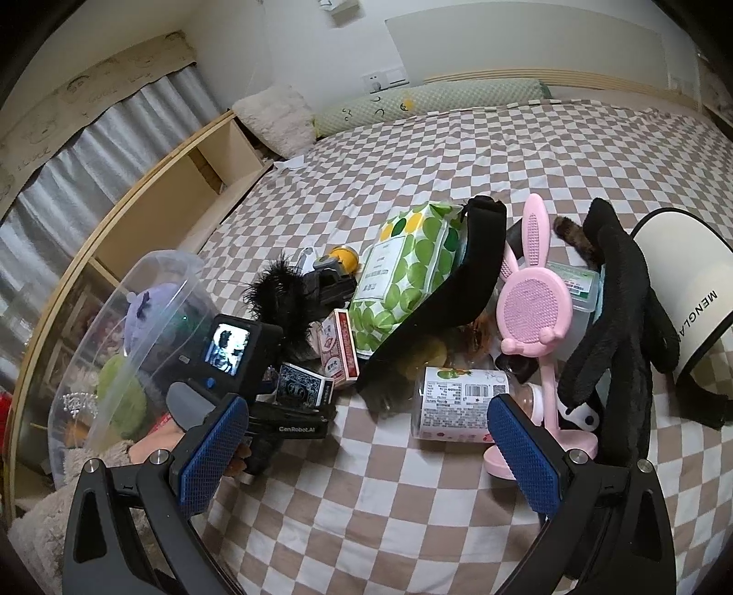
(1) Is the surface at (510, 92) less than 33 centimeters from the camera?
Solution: No
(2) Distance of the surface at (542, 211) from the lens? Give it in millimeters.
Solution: 193
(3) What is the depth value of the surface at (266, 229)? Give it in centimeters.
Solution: 65.0
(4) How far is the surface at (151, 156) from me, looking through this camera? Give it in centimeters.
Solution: 72.0
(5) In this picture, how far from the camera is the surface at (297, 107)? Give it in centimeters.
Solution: 85.4
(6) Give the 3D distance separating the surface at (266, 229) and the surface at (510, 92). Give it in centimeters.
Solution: 88.6
